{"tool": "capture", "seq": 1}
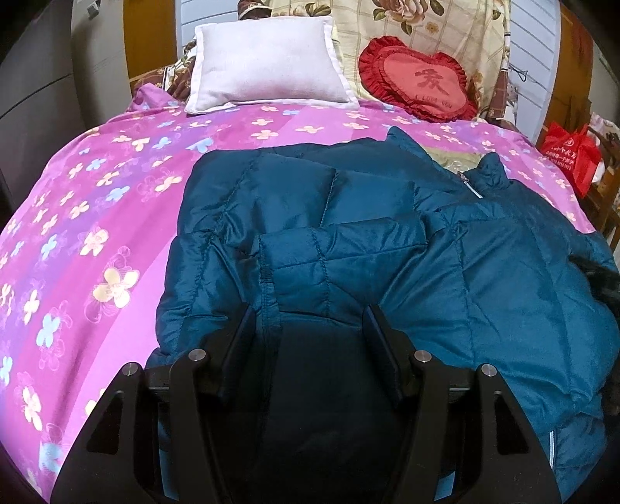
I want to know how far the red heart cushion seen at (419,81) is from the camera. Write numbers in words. Fifty-seven centimetres.
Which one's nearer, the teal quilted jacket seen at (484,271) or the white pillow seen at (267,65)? The teal quilted jacket.
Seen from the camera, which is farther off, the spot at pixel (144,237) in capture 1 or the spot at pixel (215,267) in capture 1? The spot at pixel (144,237) in capture 1.
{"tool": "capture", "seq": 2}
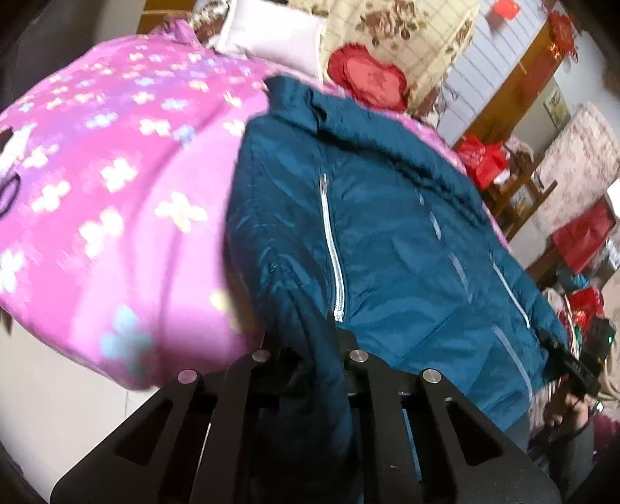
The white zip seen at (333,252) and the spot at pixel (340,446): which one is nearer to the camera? The spot at pixel (340,446).
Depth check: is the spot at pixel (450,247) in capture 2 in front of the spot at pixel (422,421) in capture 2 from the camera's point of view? No.
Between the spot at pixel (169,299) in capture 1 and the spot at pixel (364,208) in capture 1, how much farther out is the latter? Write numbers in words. Four centimetres.
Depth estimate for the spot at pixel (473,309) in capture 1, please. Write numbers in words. Eleven centimetres.
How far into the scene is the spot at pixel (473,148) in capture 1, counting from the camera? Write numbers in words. Forty centimetres.
